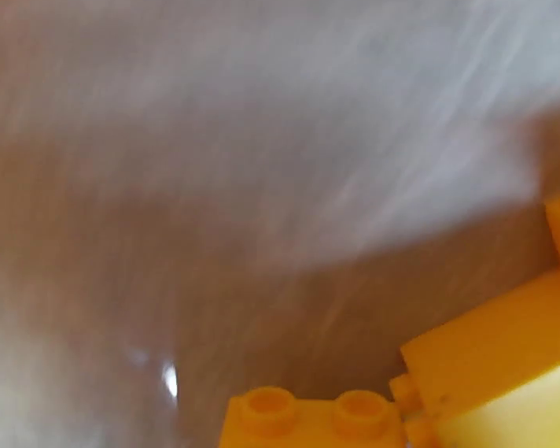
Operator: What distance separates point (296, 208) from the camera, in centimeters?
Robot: About 9.9 cm.
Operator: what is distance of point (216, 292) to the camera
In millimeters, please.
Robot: About 102 mm.
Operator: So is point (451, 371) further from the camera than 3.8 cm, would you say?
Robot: Yes.
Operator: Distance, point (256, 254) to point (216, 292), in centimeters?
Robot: About 1.1 cm.
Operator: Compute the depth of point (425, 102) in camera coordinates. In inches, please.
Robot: About 3.7 in.
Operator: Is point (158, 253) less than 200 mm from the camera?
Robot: Yes.
